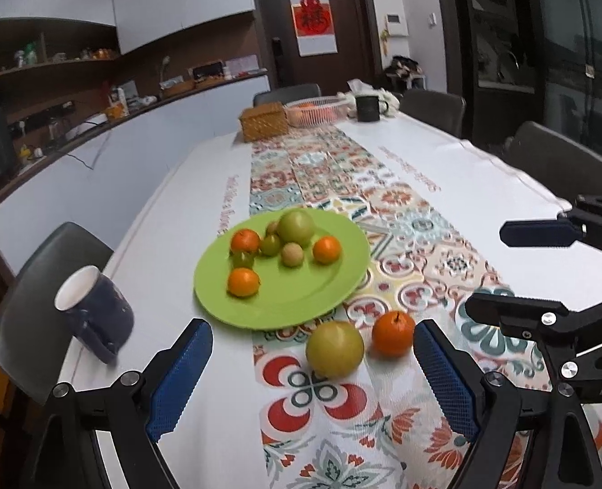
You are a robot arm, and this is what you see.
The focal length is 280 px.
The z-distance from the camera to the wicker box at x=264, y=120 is 879 millimeters.
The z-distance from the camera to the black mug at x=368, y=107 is 871 millimeters.
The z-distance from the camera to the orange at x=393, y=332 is 213 millimeters.
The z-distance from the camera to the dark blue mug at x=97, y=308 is 248 millimeters.
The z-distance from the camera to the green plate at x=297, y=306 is 279 millimeters.
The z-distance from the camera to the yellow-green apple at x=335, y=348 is 200 millimeters.
